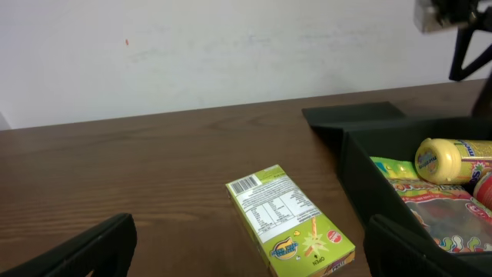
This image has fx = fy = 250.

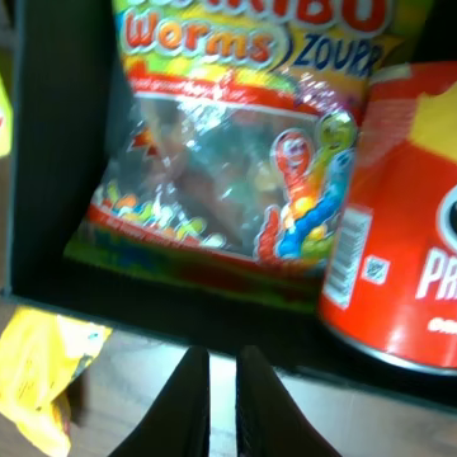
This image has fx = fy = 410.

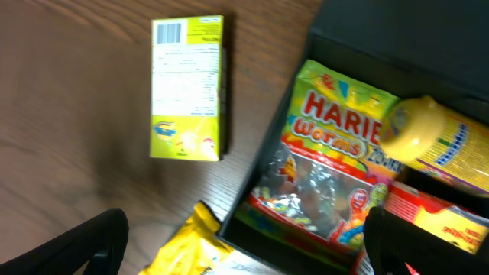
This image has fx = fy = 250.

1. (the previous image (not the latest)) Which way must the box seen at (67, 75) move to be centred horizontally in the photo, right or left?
right
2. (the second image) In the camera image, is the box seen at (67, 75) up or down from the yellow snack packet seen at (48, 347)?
up
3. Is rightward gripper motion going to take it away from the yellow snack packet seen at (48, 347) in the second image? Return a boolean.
true
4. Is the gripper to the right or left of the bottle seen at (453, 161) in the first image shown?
left
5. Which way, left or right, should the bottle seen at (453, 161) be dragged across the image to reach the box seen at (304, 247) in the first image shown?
left
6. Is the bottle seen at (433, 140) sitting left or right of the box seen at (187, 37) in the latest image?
right
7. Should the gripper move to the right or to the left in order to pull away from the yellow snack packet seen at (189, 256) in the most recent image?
right
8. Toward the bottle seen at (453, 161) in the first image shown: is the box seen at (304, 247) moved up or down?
up
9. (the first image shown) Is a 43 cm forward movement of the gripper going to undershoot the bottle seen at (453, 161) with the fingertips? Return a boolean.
false
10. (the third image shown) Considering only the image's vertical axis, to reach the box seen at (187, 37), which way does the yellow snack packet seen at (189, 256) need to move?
up
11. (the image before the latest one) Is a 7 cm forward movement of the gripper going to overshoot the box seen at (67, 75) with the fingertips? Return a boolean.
false
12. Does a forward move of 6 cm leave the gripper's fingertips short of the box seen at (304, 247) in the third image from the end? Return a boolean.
true
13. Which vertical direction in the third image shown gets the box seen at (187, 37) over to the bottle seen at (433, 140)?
down
